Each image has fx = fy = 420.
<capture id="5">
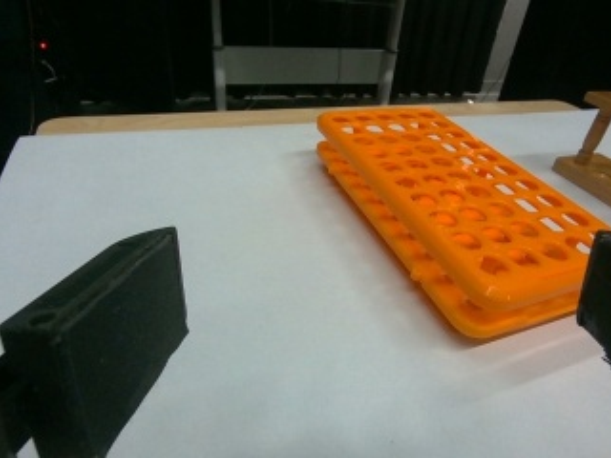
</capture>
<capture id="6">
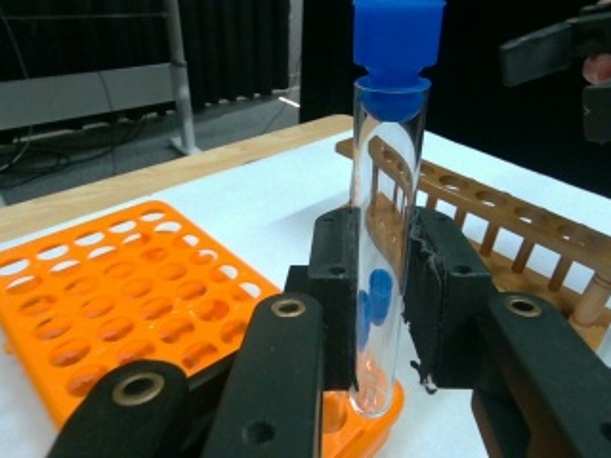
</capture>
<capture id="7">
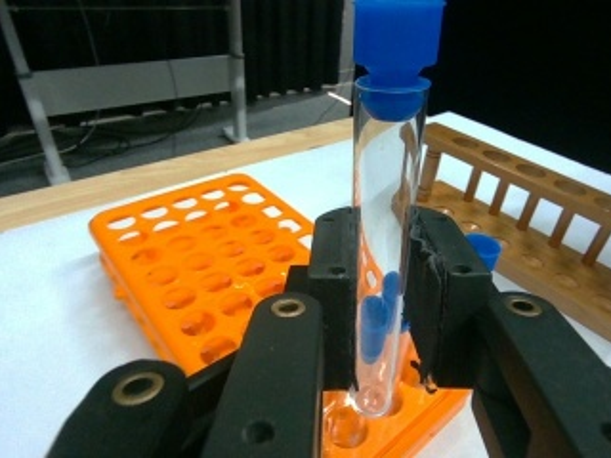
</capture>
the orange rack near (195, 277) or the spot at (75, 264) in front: the orange rack near (195, 277)
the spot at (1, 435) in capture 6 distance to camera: 231 mm
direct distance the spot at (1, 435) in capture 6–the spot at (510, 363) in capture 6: 270 mm
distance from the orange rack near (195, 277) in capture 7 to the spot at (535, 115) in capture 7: 1134 mm
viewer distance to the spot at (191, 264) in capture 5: 274 mm
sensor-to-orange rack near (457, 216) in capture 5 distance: 251 mm
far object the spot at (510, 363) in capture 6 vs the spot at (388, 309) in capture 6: the spot at (388, 309) in capture 6
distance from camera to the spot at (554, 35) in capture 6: 231 mm
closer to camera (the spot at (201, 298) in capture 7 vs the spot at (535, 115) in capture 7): the spot at (201, 298) in capture 7
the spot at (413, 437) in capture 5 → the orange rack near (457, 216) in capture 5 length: 130 mm
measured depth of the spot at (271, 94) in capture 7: 2510 mm
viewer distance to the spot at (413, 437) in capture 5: 186 mm
